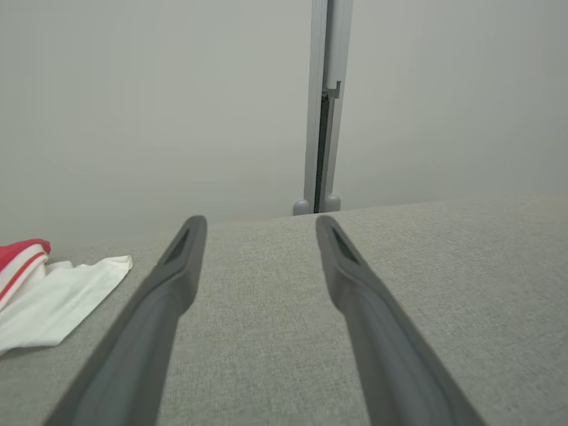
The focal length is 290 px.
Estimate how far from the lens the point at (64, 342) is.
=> The point at (64, 342) sits about 7.7 inches away.
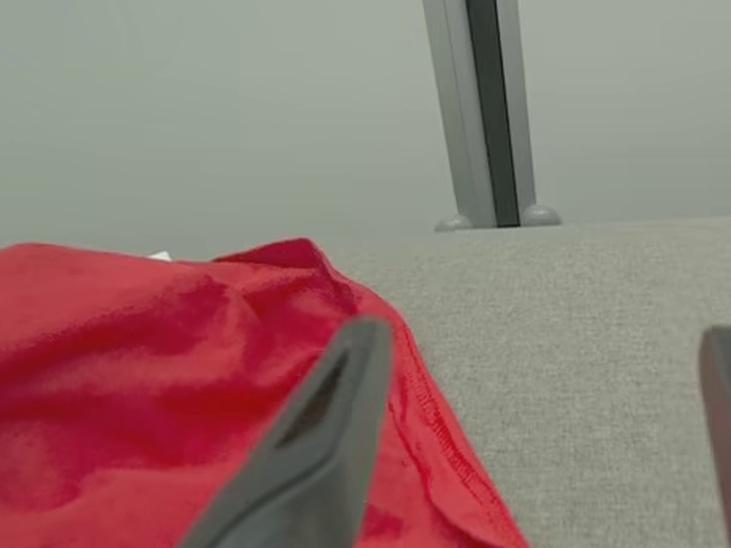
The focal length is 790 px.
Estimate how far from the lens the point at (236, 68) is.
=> The point at (236, 68) sits about 29.5 inches away.
